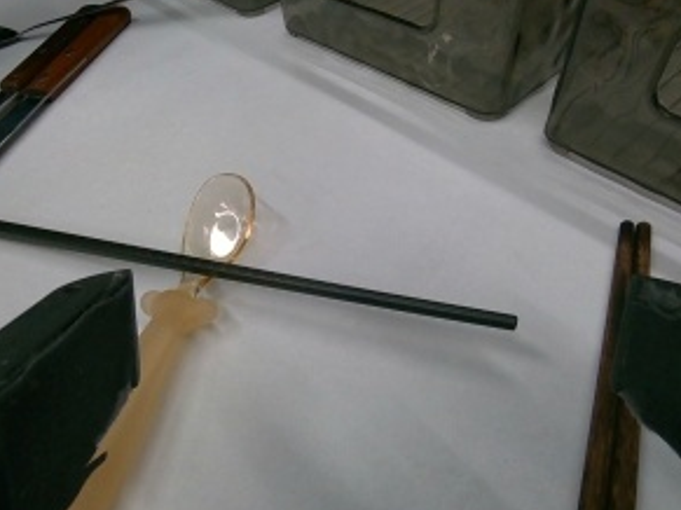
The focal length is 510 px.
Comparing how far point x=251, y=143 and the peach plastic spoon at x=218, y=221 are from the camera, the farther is point x=251, y=143.
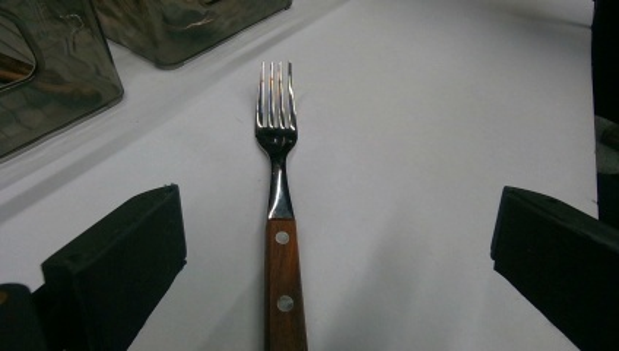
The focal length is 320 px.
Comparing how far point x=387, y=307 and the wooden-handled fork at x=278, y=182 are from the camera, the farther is the wooden-handled fork at x=278, y=182.
